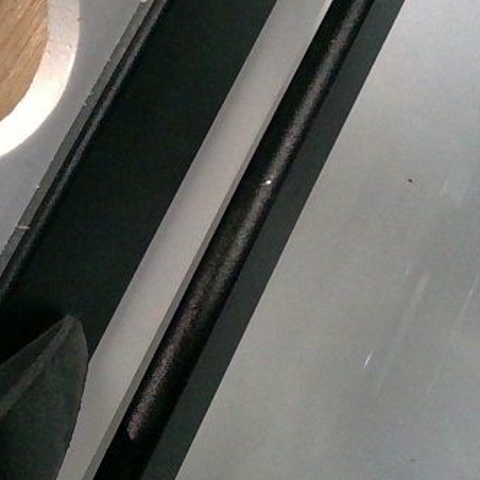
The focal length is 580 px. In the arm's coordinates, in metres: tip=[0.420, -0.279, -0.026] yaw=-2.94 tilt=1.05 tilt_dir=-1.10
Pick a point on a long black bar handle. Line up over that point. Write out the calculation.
Long black bar handle: pixel (262, 181)
Where the gripper would land: (424, 435)
Offset right in the picture ≈ -0.001 m
Offset up in the picture ≈ 0.024 m
Picture right, in the arm's axes = (cos(yaw), sin(yaw)) = (cos(-2.94), sin(-2.94)) = (-0.980, -0.200)
Picture up, in the arm's axes = (-sin(yaw), cos(yaw)) = (0.200, -0.980)
Move = offset right × picture right + offset up × picture up = -0.001 × (-0.980, -0.200) + 0.024 × (0.200, -0.980) = (0.006, -0.023) m
Goal = tip + move = (0.420, -0.279) + (0.006, -0.023) = (0.426, -0.302) m
Length of the move = √(0.006² + (-0.023)²) = 0.024 m
Lined up to begin with (within 0.02 m)? 0.024 ≥ 0.02, so no
